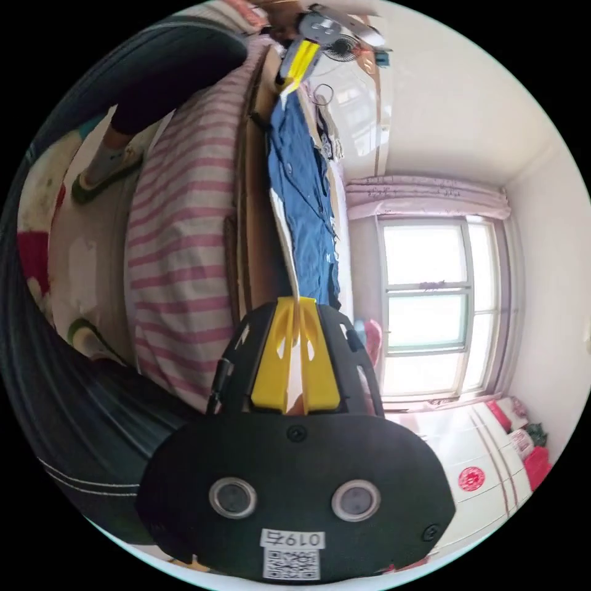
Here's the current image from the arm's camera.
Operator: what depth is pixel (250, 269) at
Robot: 21.1 centimetres.
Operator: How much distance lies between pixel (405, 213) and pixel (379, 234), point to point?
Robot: 50.6 centimetres.
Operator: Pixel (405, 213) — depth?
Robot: 201.5 centimetres.
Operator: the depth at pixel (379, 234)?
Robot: 227.0 centimetres.
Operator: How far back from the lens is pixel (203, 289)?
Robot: 21.0 centimetres.
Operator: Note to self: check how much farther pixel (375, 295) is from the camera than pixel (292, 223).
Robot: 210.0 centimetres.
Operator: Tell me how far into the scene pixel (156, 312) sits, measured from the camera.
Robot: 20.8 centimetres.
